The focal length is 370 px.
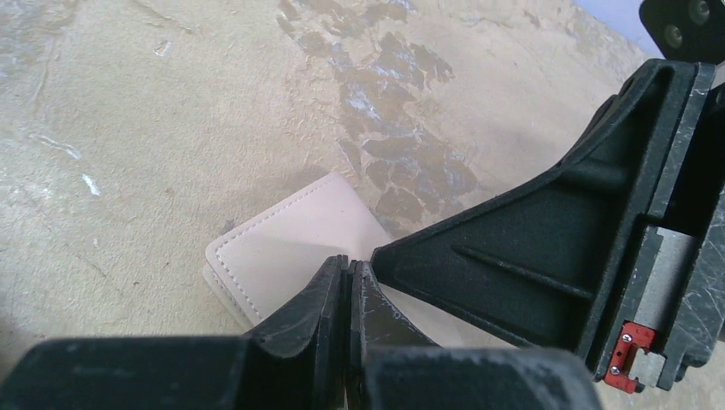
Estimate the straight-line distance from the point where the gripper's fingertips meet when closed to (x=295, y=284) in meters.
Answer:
0.025

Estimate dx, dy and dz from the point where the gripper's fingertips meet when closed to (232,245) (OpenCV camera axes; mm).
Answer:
(-49, -8, 5)

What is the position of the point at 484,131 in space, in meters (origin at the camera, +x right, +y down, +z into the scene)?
(0.083, -0.053, 0.261)

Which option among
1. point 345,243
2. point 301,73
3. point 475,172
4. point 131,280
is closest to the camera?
point 131,280

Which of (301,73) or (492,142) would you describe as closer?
(301,73)

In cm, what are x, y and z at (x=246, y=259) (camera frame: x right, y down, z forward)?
(-5.0, 2.2, 15.2)

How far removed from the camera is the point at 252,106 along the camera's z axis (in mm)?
185

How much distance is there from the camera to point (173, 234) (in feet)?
0.496

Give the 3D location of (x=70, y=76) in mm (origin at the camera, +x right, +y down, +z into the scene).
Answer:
(-122, -54, 151)

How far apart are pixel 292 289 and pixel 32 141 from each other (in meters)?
0.114

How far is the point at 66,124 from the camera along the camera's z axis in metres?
0.145

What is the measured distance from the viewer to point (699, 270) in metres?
0.098

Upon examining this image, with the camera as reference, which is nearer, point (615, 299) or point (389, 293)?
point (615, 299)

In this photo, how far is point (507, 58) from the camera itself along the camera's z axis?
0.995 ft

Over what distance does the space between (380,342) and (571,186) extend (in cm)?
8.8

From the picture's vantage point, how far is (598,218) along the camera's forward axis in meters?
0.119

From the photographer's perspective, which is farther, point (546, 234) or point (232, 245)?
point (232, 245)

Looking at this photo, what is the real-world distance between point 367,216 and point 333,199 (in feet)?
0.060

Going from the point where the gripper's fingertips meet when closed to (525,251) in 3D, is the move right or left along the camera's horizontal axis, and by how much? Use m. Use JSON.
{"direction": "right", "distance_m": 0.062}

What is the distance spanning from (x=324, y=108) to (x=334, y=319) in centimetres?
14.1

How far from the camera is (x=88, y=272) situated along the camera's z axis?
13.4 cm

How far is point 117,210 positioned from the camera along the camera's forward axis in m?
0.144

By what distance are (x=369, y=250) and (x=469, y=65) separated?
7.13 inches

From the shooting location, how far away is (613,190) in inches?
4.50

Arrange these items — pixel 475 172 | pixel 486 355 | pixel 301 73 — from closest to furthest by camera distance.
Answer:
pixel 486 355 → pixel 301 73 → pixel 475 172

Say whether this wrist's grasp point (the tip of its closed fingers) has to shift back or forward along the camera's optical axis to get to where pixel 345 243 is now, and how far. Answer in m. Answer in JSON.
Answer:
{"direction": "forward", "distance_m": 0.020}

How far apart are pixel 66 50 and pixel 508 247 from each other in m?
0.194
